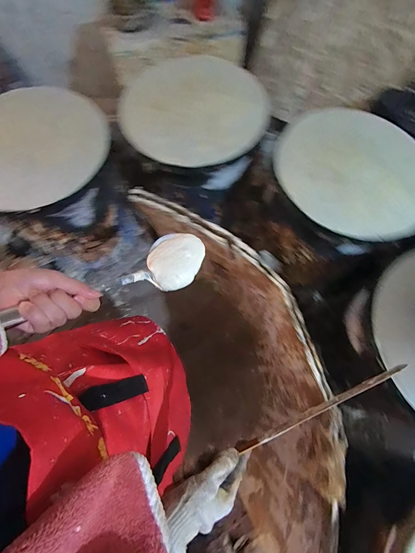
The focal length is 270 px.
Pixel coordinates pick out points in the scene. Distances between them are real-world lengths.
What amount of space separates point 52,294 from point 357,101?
1333 millimetres

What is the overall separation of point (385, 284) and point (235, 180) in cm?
47.2

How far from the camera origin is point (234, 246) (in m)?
0.70

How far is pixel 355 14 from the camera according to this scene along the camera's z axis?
3.296 feet

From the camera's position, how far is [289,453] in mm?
822

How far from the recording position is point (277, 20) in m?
1.11

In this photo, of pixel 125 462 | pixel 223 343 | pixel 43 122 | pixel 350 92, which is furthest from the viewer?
pixel 223 343

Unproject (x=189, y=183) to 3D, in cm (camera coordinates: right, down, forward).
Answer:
(-5.2, -26.2, 77.3)

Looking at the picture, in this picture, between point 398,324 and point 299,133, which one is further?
point 299,133

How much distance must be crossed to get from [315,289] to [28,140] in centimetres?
106.7

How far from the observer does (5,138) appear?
2.360 ft

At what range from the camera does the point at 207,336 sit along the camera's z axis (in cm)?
146.1

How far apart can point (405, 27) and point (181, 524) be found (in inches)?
60.32

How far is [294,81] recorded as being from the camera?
121.3 cm

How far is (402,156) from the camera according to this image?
0.68m

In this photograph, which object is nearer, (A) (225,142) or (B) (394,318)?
(B) (394,318)

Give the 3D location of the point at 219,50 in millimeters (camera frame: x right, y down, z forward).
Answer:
(42, -784, 948)

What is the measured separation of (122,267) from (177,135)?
73.3 centimetres

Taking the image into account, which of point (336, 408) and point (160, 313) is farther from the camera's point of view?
point (160, 313)

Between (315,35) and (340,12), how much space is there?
101 mm

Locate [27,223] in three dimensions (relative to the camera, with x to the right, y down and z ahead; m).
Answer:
(-0.470, -0.139, 0.713)

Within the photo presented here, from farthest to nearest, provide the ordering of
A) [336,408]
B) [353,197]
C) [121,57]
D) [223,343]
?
[223,343] > [121,57] > [353,197] > [336,408]

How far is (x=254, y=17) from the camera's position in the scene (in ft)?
4.57
